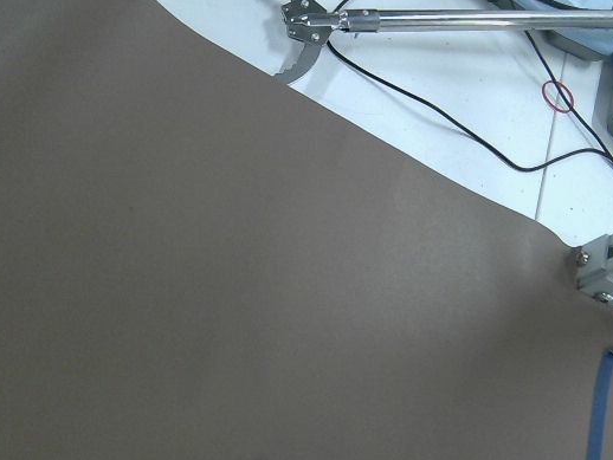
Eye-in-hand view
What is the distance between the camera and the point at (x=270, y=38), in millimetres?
481 millimetres.
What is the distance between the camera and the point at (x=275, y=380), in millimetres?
250 millimetres.
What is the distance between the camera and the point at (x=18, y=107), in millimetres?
265 millimetres.
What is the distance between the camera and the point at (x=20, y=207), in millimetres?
246 millimetres.
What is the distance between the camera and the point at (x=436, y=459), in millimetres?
260 millimetres.
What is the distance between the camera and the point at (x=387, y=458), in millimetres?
252 millimetres.
